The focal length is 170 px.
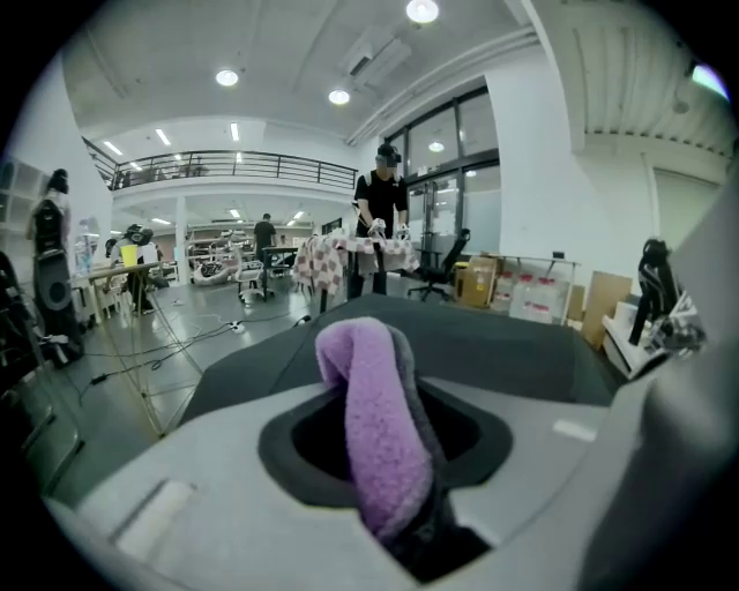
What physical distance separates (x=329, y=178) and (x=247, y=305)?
4.824 metres

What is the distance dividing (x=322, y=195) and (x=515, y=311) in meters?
5.464

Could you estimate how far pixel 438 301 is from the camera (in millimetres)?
2453

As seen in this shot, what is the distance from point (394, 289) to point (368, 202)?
6.169 feet

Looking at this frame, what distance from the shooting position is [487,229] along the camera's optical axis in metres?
2.880

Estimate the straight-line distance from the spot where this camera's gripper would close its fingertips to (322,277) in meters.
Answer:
1.166

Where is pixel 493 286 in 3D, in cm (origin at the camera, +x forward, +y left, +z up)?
(220.6, -163.3, 7.4)

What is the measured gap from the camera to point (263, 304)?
2.034m

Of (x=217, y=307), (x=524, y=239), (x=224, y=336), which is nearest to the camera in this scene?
(x=224, y=336)

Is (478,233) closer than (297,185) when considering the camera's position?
Yes

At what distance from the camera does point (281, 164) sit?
397.7 centimetres

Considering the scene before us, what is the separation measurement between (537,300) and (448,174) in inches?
125.44

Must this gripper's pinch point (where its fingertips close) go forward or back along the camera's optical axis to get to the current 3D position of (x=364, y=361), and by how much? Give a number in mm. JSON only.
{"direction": "back", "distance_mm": 24}

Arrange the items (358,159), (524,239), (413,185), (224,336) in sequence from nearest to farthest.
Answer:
(224,336) → (524,239) → (413,185) → (358,159)

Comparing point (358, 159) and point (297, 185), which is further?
point (358, 159)

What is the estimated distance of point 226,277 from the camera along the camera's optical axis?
3449mm

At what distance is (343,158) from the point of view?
4917 mm

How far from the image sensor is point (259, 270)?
2.146m

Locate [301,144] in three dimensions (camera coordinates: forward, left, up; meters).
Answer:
(4.123, 2.326, 4.507)

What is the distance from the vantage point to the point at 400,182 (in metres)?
1.584

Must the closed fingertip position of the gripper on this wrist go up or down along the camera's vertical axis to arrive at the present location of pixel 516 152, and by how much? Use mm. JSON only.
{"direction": "up", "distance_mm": 2258}

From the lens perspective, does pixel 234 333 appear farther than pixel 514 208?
No

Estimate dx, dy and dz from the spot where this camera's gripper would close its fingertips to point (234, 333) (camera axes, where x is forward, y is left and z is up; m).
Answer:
(1.100, 1.218, -0.293)

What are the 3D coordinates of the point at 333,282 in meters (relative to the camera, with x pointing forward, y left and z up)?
(1.128, 0.297, 0.066)

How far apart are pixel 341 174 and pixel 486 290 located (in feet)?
18.059

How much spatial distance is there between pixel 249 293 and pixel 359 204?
2.051 metres

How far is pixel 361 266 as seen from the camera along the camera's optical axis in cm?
177.6
